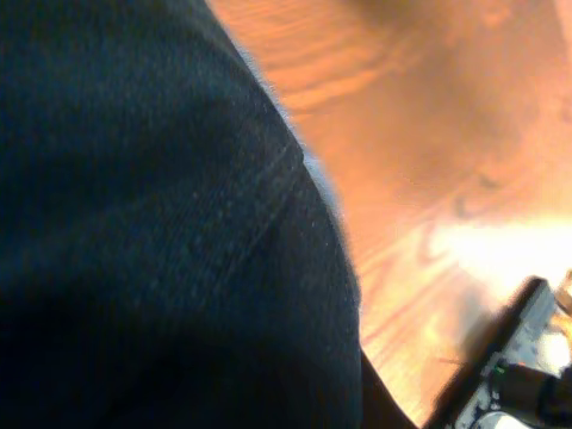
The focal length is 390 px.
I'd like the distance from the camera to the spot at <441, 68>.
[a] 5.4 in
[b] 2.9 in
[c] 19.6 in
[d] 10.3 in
[c] 19.6 in

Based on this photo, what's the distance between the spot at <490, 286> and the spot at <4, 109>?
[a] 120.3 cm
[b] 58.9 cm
[b] 58.9 cm

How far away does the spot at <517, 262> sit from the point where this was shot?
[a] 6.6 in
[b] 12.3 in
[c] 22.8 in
[c] 22.8 in

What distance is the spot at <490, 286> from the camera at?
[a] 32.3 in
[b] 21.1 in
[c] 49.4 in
[b] 21.1 in

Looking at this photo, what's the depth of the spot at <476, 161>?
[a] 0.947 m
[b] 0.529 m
[b] 0.529 m

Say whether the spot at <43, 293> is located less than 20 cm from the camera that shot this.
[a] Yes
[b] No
[a] Yes

